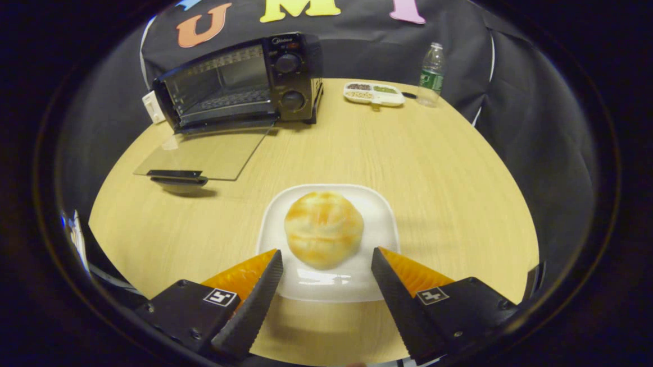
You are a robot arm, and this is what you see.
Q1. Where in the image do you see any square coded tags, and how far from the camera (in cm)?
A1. (217,298), 5.9 cm

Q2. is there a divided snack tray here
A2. yes

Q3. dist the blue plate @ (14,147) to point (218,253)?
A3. no blue plate visible

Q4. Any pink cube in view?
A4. no

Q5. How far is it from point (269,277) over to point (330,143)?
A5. 23.0 cm

